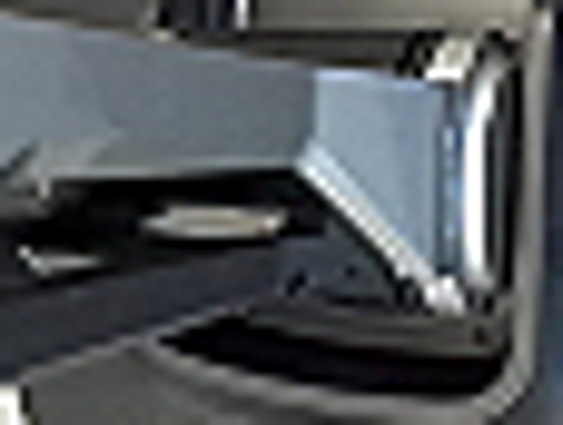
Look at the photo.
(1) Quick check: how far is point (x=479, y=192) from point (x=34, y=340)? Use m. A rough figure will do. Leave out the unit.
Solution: 0.19
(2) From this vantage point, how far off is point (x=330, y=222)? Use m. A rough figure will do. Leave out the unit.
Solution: 0.31
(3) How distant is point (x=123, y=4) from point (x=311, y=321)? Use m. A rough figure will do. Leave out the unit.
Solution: 0.21
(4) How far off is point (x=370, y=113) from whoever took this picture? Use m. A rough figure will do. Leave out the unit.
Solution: 0.30
